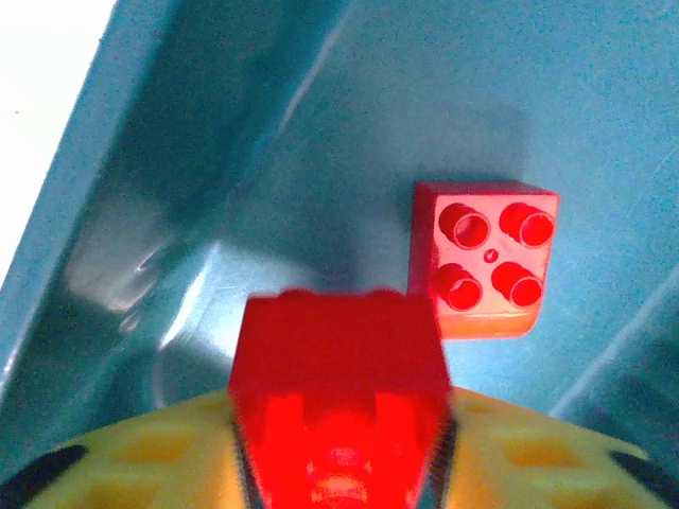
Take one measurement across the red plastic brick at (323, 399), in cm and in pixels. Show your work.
Real span ~ 3.6 cm
Opposite edges: (230, 399), (449, 399)
Apparent span = 449 - 230 = 219 px
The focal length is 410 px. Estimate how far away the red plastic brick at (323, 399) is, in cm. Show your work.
Depth = focal length * real span / apparent span = 410 * 3.6 / 219 = 6.7 cm
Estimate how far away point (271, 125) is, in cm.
10.7
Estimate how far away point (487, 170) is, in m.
0.12
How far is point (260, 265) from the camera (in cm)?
12.1
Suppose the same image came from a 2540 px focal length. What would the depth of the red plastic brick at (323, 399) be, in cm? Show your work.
Depth = focal length * real span / apparent span = 2540 * 3.6 / 219 = 41.8 cm
